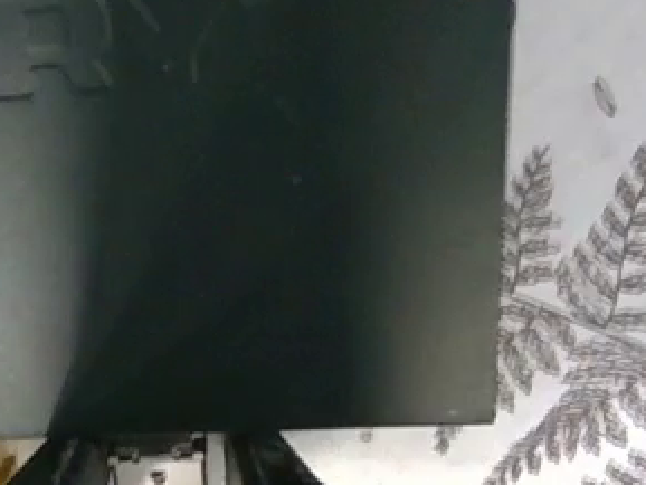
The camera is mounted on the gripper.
Is the point at x=553, y=200 less than 8 centimeters from the camera? Return a boolean.

False

Is the point at x=528, y=115 or the point at x=477, y=141 the nearer one?

The point at x=477, y=141.

Estimate the real-world distance between the point at x=553, y=200 and the point at x=231, y=320.

5.1 centimeters.

Camera distance of the point at x=231, y=320?

11.6 centimeters.

How far would I have to move to get from the point at x=477, y=141 to the point at x=401, y=25 in a straight line?

1.6 centimeters.

Checking: how far is the point at x=615, y=360 from my camera right now?

14.9 centimeters.

How far does the camera sit from the point at x=86, y=309?

11.3 centimeters.

